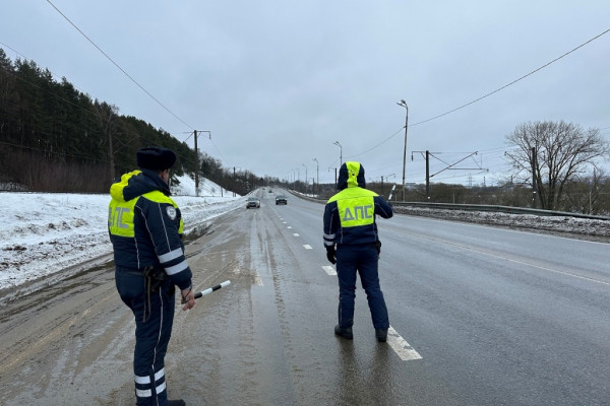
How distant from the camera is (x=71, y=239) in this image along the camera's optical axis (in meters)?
12.8

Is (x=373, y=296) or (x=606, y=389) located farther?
(x=373, y=296)

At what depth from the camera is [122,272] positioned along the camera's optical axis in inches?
107

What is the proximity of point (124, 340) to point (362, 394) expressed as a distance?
2816mm

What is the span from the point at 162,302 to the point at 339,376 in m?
1.68

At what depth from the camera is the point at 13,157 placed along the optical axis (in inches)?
1537

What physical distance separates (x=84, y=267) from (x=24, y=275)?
1270 mm

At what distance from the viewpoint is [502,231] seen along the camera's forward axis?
1598 cm

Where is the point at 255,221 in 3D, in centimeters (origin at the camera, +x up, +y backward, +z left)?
(-117, -2386, 308)

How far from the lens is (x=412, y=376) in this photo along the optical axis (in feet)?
11.0

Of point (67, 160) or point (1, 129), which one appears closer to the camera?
point (1, 129)

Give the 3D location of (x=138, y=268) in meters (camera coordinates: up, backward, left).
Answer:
(-0.46, -2.69, 1.17)

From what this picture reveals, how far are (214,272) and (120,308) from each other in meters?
2.68

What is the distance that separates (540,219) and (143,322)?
2056 cm

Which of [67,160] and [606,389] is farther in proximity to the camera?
[67,160]

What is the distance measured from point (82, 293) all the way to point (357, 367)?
522 centimetres

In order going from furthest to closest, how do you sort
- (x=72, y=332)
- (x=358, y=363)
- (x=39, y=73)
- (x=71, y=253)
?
(x=39, y=73) > (x=71, y=253) > (x=72, y=332) > (x=358, y=363)

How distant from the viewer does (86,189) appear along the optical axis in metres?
35.1

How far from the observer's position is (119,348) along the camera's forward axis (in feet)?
13.5

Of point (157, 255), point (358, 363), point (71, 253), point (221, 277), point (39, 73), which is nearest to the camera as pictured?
point (157, 255)

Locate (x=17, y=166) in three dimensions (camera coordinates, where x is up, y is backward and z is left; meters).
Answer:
(3.62, -38.28, 28.77)

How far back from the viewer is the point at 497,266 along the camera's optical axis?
8.28 metres

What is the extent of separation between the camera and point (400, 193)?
51844 mm
